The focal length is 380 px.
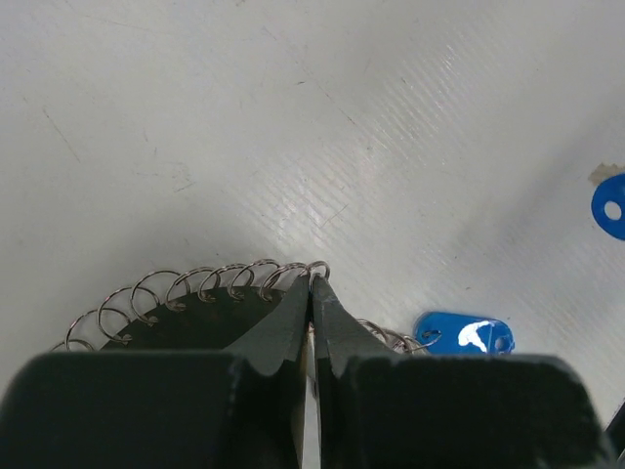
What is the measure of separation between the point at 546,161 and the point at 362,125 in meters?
0.096

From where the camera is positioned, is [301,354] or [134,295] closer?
[301,354]

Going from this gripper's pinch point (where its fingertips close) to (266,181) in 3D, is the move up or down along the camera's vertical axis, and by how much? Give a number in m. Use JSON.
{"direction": "up", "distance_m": 0.042}

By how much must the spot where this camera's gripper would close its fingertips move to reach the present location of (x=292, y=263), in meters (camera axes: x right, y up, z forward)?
(-0.008, 0.008, 0.011)

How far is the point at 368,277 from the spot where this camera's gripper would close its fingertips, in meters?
0.031

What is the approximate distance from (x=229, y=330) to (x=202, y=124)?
0.084 m

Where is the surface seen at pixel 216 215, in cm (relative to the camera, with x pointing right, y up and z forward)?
(-4.0, 1.0, 15.6)

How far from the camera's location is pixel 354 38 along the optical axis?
17.2 centimetres

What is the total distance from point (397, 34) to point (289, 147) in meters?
0.076

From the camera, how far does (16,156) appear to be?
0.143 meters

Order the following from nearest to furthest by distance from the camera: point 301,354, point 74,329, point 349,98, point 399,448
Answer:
point 399,448 < point 301,354 < point 74,329 < point 349,98

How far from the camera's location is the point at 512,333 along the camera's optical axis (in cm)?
17.9

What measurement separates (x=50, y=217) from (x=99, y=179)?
0.023 metres

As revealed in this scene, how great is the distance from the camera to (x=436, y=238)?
6.85 inches

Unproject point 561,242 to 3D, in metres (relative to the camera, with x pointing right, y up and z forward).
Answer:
(0.122, -0.001, 0.187)

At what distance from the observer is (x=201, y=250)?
154mm

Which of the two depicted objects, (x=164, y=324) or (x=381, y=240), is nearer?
(x=164, y=324)

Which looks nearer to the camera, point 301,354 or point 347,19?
point 301,354

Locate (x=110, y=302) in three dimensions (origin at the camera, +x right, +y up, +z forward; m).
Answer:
(-0.078, -0.024, 0.146)

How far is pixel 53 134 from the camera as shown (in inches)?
5.73

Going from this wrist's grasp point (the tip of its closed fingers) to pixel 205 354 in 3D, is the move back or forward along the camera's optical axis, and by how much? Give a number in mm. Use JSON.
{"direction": "back", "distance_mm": 115}

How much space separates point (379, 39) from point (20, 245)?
0.171 m

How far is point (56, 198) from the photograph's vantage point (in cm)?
14.5

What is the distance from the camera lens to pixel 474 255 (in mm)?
177

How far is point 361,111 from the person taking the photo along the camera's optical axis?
0.560ft

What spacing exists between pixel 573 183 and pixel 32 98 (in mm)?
244

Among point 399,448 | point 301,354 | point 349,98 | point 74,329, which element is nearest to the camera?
point 399,448
